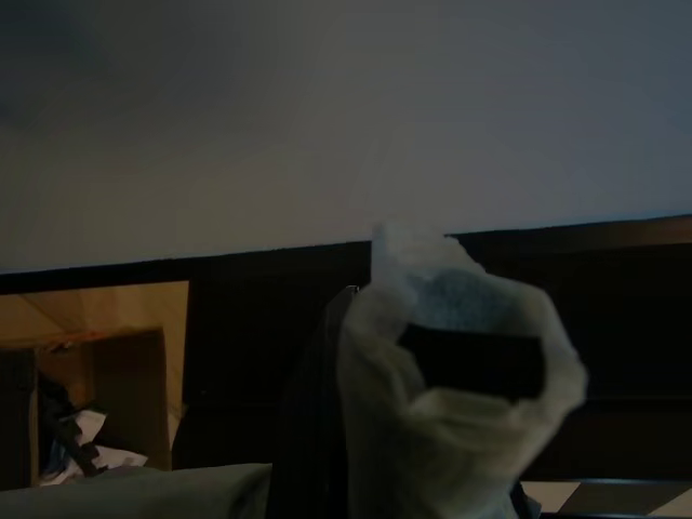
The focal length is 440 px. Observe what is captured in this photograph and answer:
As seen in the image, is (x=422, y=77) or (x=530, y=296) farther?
(x=422, y=77)

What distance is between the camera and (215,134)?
0.305 meters

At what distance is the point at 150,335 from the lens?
0.845 meters

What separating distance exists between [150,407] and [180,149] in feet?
2.225

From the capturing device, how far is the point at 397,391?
0.069 meters

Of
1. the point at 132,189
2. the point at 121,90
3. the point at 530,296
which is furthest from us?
the point at 132,189

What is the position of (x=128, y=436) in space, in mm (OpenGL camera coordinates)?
(-423, -342, -827)

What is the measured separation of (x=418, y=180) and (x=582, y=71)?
0.118 meters

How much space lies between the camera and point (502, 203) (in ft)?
1.060

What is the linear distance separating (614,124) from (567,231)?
0.097 metres

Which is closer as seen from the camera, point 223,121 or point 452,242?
point 452,242

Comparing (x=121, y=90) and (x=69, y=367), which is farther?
(x=69, y=367)

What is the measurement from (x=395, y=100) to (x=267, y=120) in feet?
0.282

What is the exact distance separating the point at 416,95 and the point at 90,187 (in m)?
0.273

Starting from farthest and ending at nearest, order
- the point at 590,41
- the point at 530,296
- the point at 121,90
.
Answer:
the point at 121,90 > the point at 590,41 > the point at 530,296

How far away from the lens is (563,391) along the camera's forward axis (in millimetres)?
71

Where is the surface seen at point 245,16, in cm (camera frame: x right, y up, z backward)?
(-5.8, 13.3, -24.2)

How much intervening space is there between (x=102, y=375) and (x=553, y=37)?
0.916 m

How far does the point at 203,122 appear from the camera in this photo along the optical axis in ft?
0.982

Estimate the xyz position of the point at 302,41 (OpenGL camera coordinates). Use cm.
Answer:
(-2.7, 12.2, -24.8)

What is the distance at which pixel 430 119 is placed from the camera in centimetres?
27.7

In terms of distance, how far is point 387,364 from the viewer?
71mm

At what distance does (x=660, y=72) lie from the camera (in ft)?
0.776
